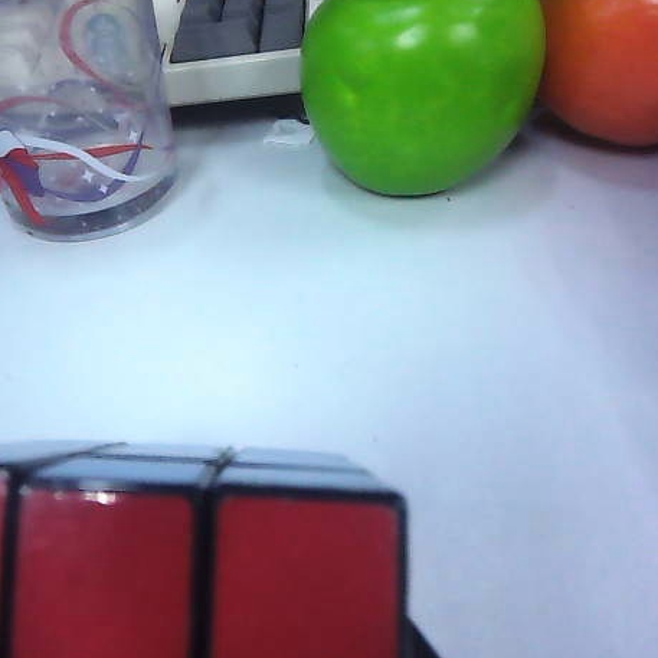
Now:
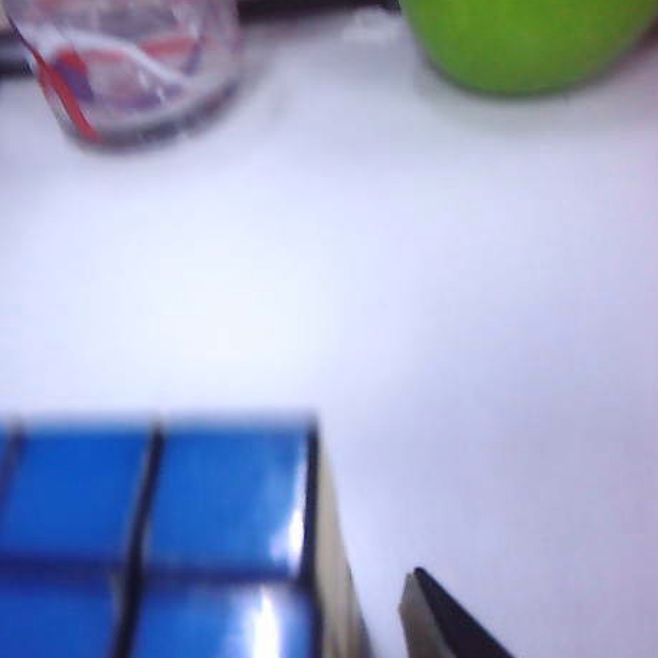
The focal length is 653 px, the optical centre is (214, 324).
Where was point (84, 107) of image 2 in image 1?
[33, 198]
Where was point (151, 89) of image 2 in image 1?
[95, 185]
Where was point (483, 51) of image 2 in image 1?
[376, 159]
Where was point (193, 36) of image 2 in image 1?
[133, 140]
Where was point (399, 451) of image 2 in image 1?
hidden
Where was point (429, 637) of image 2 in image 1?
on the gripper
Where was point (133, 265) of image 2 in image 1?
[75, 337]
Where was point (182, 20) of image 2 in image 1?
[123, 126]
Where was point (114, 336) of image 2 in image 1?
[57, 400]
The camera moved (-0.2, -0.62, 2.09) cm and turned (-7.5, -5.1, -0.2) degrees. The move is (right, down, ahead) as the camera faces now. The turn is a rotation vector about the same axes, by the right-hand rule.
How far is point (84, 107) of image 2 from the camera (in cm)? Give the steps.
Same point in image 1: (33, 198)
Lens distortion: small
With the camera's turn undone = (33, 198) rotated by (7.5, 5.1, 0.2) degrees = (90, 110)
Shift in x = 90 − 84 = 6 px, too small to triangulate
Estimated depth ≈ 21.5 cm
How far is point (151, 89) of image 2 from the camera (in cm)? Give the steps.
Same point in image 1: (95, 185)
Lens distortion: small
With the camera's turn undone = (95, 185) rotated by (7.5, 5.1, 0.2) degrees = (152, 95)
Shift in y = 95 − 89 = 6 px, too small to triangulate
Estimated depth ≈ 21.1 cm
